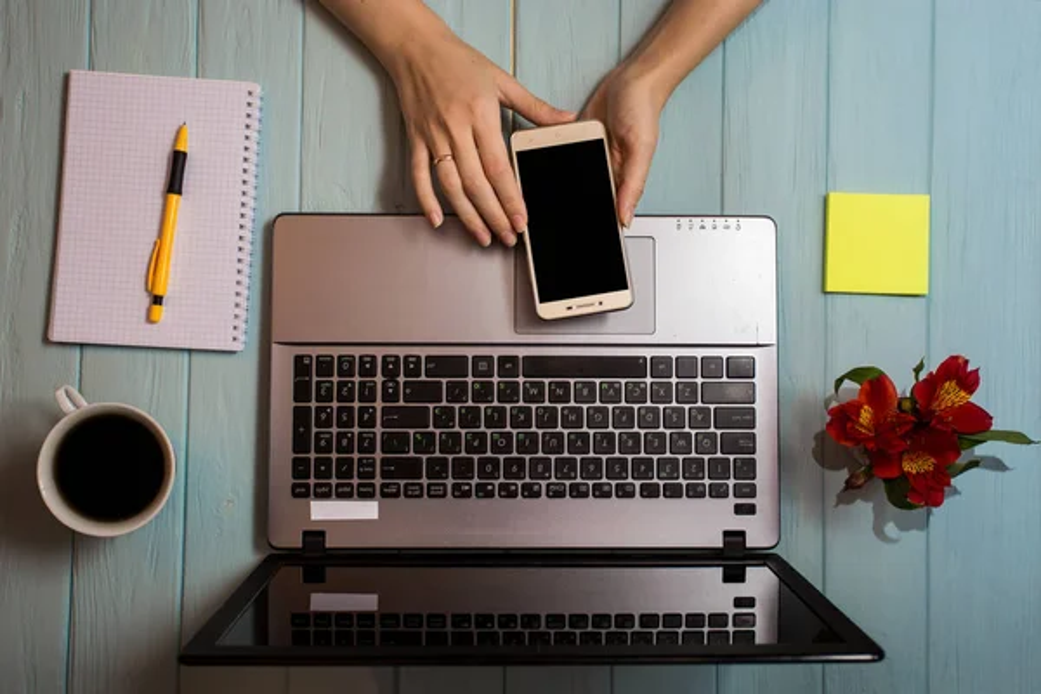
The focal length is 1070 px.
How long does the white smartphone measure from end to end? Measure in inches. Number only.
5.5
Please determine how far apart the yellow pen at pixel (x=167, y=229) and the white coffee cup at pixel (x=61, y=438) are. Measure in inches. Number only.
6.7
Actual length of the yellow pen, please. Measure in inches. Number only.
5.9
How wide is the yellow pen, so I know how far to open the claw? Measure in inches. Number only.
0.5
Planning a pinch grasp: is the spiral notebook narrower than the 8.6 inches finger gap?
Yes.
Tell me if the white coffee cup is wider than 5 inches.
No.
